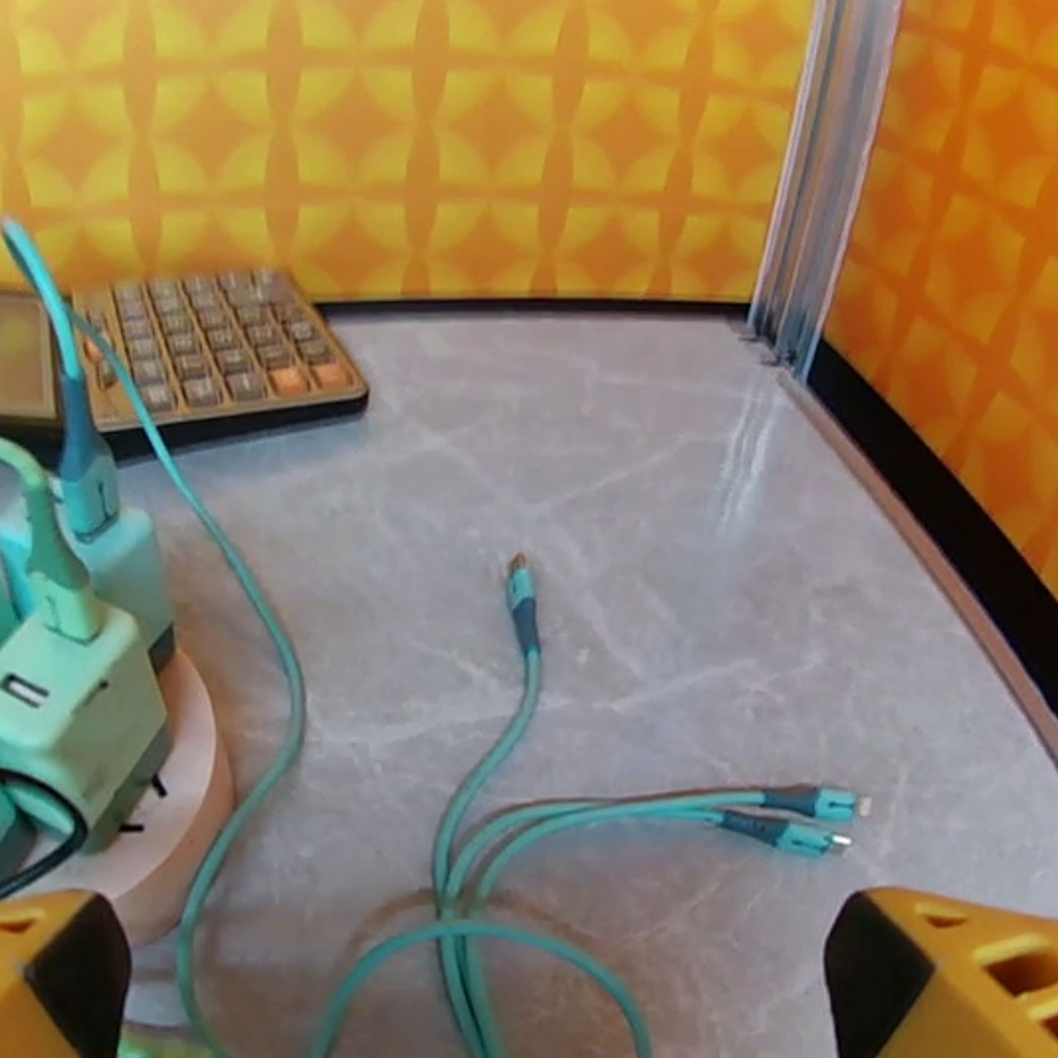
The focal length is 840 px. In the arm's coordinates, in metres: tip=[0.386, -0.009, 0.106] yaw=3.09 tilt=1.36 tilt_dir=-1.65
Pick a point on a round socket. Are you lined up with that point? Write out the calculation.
Round socket: at (181, 775)
Going straight down, the gripper lands: below the picture
Offset right in the picture ≈ -0.064 m
Offset up in the picture ≈ 0.063 m
Picture right, in the arm's axes = (cos(yaw), sin(yaw)) = (cos(3.09), sin(3.09)) = (-0.999, 0.052)
Picture up, in the arm's axes = (-sin(yaw), cos(yaw)) = (-0.052, -0.999)
Move = offset right * picture right + offset up * picture up = -0.064 * (-0.999, 0.052) + 0.063 * (-0.052, -0.999) = (0.061, -0.066) m
Goal = tip + move = (0.386, -0.009) + (0.061, -0.066) = (0.447, -0.075) m
Length of the move = sqrt(0.061^2 + (-0.066)^2) = 0.090 m
Lined up (within 0.02 m)? 0.090 >= 0.02, so no
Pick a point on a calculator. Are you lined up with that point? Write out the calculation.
Calculator: at (151, 353)
Going straight down, the gripper lands: below the picture
Offset right in the picture ≈ -0.135 m
Offset up in the picture ≈ 0.269 m
Picture right, in the arm's axes = (cos(yaw), sin(yaw)) = (cos(3.09), sin(3.09)) = (-0.999, 0.052)
Picture up, in the arm's axes = (-sin(yaw), cos(yaw)) = (-0.052, -0.999)
Move = offset right * picture right + offset up * picture up = -0.135 * (-0.999, 0.052) + 0.269 * (-0.052, -0.999) = (0.121, -0.276) m
Goal = tip + move = (0.386, -0.009) + (0.121, -0.276) = (0.507, -0.285) m
Length of the move = sqrt(0.121^2 + (-0.276)^2) = 0.301 m
Lined up (within 0.02 m)? 0.301 >= 0.02, so no
